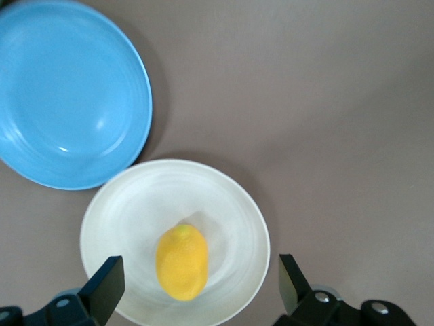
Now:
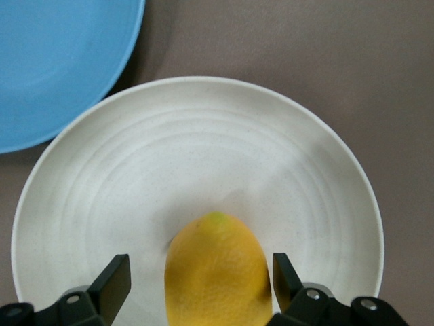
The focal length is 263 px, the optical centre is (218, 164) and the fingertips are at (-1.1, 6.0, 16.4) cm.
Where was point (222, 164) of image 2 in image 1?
[190, 197]
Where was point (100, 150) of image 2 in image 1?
[125, 187]
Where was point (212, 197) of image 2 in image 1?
[184, 214]
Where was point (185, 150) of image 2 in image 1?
[170, 189]
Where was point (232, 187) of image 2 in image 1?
[195, 209]
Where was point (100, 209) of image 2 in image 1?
[124, 217]
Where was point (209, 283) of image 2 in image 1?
[176, 259]
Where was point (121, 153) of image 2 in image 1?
[136, 189]
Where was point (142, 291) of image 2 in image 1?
[145, 262]
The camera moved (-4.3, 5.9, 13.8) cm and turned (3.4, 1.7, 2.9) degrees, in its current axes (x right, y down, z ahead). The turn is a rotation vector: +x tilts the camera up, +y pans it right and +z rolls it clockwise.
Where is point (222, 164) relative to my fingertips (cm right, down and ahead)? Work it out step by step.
Same point in image 1: (190, 197)
Lens distortion: small
Without the rotation = (190, 197) rotated by (-3.4, -1.7, -2.9) degrees = (184, 215)
Disparity in y = 215 − 164 = 51 px
Pixels from centre = 215 − 164 = 51 px
Depth = (focal length × move down − pixels from centre × move ahead) ÷ disparity = (263 × 5.9 − 51 × 13.8) ÷ 51 = (1551.7 − 703.8) ÷ 51 = 847.9 ÷ 51 = 16.6 cm
Right of the camera = (x − centre x) × depth ÷ focal length = (222 − 218) × 16.6 ÷ 263 = 0.3 cm
Down from the camera = (y − centre y) × depth ÷ focal length = (164 − 164) × 16.6 ÷ 263 = 0.0 cm
Offset = (right, down, depth) − fingertips = (0.3, 0.0, 16.6) − (-1.1, 6.0, 16.4) = (1.4, -6.0, 0.2) cm
Is that point where the fingertips would close? no
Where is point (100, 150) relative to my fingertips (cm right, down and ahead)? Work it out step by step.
Same point in image 1: (125, 187)
Lens distortion: small
Without the rotation = (125, 187) rotated by (-3.4, -1.7, -2.9) degrees = (117, 208)
Disparity in y = 208 − 150 = 58 px
Pixels from centre = 208 − 164 = 44 px
Depth = (focal length × move down − pixels from centre × move ahead) ÷ disparity = (263 × 5.9 − 44 × 13.8) ÷ 58 = (1551.7 − 607.2) ÷ 58 = 944.5 ÷ 58 = 16.3 cm
Right of the camera = (x − centre x) × depth ÷ focal length = (100 − 218) × 16.3 ÷ 263 = -7.3 cm
Down from the camera = (y − centre y) × depth ÷ focal length = (150 − 164) × 16.3 ÷ 263 = -0.9 cm
Offset = (right, down, depth) − fingertips = (-7.3, -0.9, 16.3) − (-1.1, 6.0, 16.4) = (-6.2, -6.9, -0.1) cm
Is that point where the fingertips would close? no
